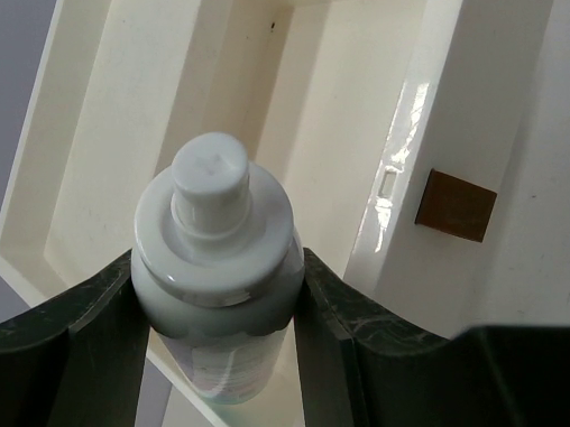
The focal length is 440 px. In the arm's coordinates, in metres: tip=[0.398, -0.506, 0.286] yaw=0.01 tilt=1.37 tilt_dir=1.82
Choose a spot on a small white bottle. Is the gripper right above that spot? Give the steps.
Small white bottle: at (217, 261)
Where the gripper would land: (516, 319)
Offset right in the image: about 0.036 m, after correcting for the viewing angle (in raw pixels, the point is left of the landing spot)
Offset up in the image: about -0.013 m, after correcting for the viewing angle (in raw pixels, the point is above the landing spot)
Image right, in the arm's axes = (cos(yaw), sin(yaw)) = (cos(0.01), sin(0.01)) = (1.000, 0.010)
Image up, in the arm's axes = (-sin(yaw), cos(yaw)) = (-0.010, 1.000)
Move = offset right * image right + offset up * image up = 0.036 * (1.000, 0.010) + (-0.013) * (-0.010, 1.000) = (0.036, -0.013) m
Target = tip + move = (0.398, -0.506) + (0.036, -0.013) = (0.434, -0.519) m
Length of the move = sqrt(0.036^2 + (-0.013)^2) = 0.038 m
Lined up (within 0.02 m)? 0.038 >= 0.02, so no
